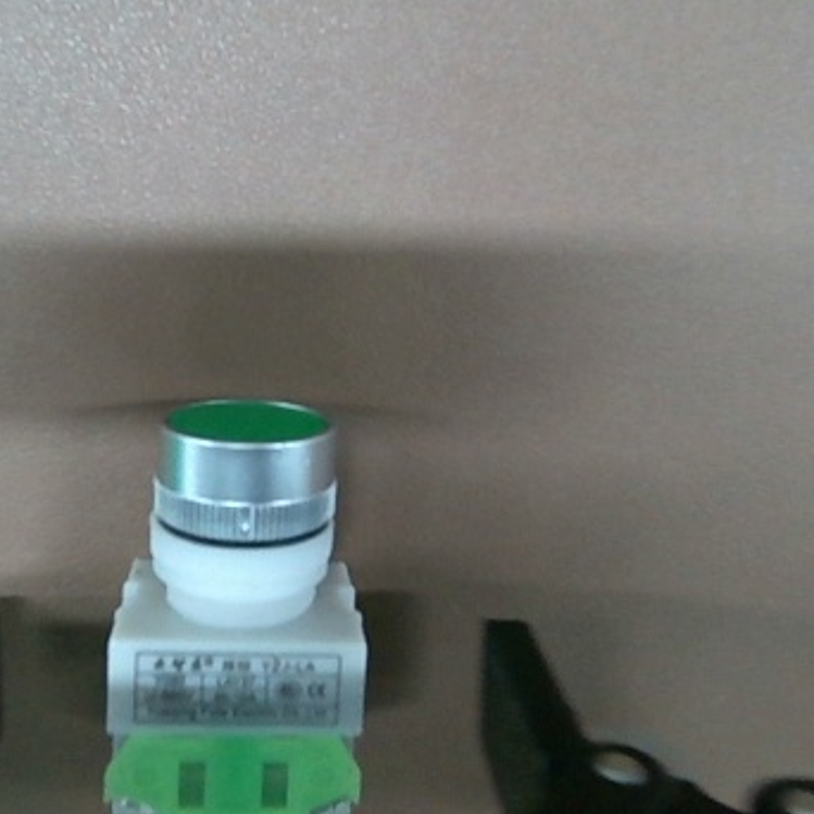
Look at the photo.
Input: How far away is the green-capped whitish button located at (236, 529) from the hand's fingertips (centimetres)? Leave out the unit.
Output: 4.2
